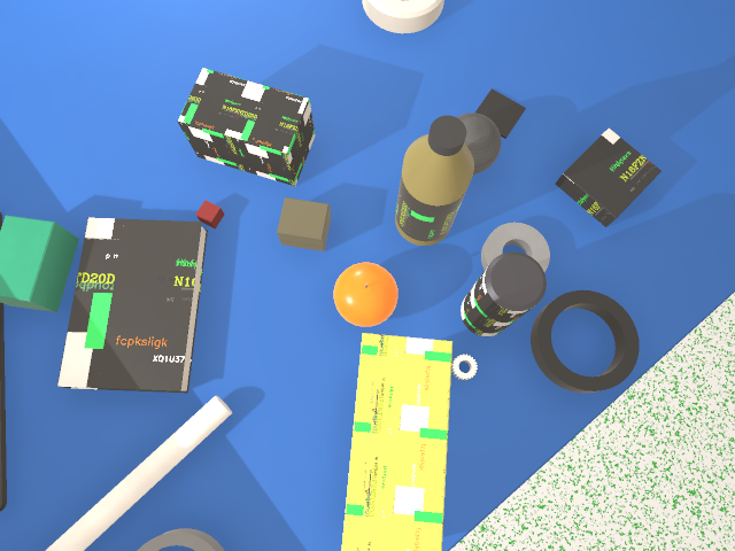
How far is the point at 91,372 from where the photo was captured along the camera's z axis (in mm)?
570

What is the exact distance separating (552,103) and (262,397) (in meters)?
0.480

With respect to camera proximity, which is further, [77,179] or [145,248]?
[77,179]

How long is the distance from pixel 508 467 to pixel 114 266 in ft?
1.492

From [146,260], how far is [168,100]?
210 millimetres

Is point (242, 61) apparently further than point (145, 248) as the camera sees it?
Yes

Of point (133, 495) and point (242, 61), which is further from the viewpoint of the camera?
point (242, 61)

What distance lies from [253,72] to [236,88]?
0.109 meters

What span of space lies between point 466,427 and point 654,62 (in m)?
0.504

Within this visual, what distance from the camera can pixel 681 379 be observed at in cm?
125.8

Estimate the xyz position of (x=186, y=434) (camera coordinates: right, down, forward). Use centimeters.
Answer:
(-17.5, 15.4, 55.5)

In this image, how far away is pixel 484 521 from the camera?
117.4 centimetres

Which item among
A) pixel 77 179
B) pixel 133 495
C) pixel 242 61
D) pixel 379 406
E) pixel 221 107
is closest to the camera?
pixel 379 406

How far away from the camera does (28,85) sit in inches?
27.10

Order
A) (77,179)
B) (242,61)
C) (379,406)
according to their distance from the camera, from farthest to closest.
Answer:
(242,61), (77,179), (379,406)

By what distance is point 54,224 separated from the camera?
0.584 metres

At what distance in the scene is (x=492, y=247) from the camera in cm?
61.8

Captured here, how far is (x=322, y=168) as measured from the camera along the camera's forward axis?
66.2 cm

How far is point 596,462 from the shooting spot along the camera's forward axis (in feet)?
3.966

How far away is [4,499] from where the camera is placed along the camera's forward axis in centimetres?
55.4

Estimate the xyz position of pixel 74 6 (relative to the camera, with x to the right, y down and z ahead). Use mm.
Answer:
(-369, -339, 720)

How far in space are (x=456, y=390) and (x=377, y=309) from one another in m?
0.124

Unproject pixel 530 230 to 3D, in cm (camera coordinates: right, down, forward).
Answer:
(17.7, -4.9, 62.4)
